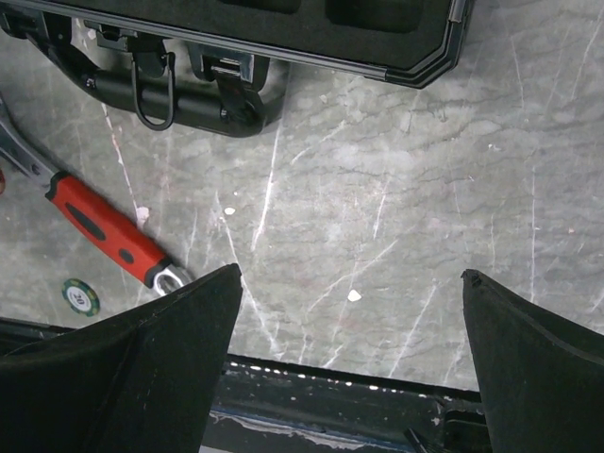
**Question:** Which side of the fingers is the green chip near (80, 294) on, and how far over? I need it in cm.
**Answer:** 25.8 cm left.

